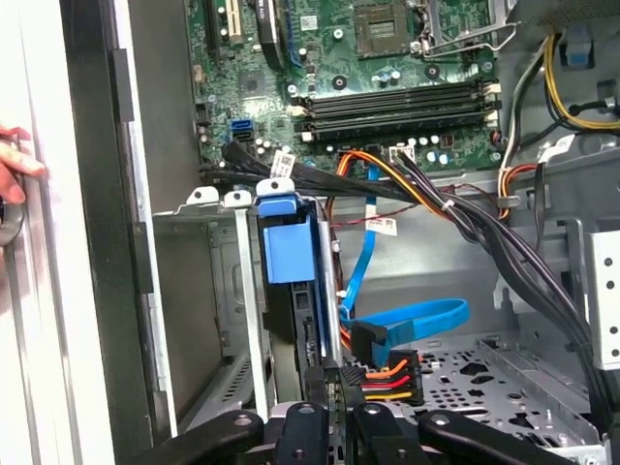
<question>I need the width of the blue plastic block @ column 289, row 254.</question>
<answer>2.2 centimeters</answer>
